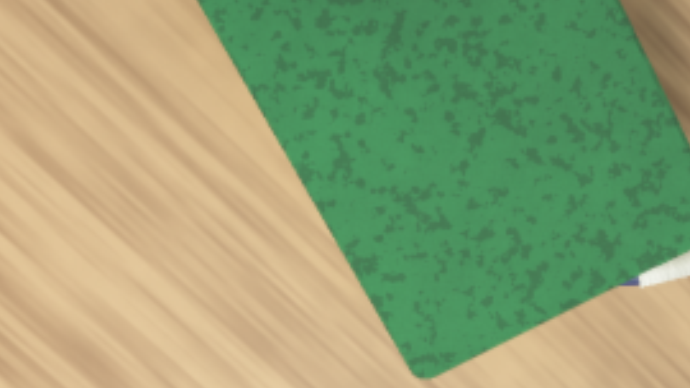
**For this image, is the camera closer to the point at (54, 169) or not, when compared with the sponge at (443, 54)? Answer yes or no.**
no

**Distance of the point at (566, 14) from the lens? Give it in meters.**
About 0.214 m.

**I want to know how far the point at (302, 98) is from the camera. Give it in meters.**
The point at (302, 98) sits about 0.221 m away.

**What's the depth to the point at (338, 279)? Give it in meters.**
The camera is 0.265 m from the point at (338, 279).

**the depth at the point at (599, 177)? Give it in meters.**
Somewhere near 0.222 m.

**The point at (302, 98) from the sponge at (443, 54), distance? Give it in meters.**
Best guess: 0.028 m.

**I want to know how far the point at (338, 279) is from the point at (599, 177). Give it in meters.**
~0.070 m

